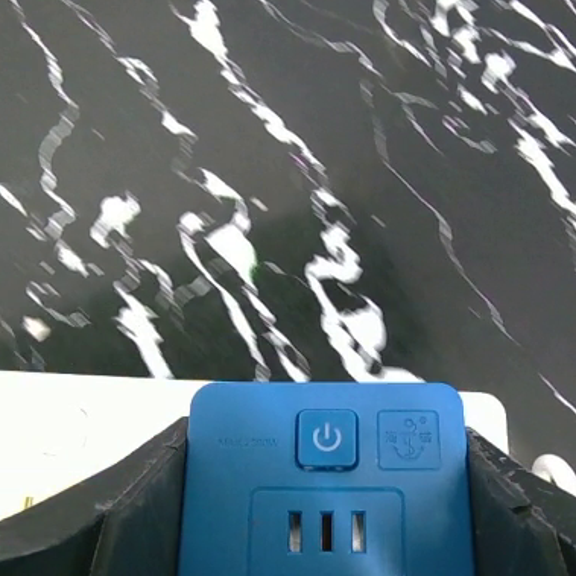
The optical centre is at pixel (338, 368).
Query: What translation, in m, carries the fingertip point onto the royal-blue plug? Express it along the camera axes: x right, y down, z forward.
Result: 0.000, 0.020, -0.033
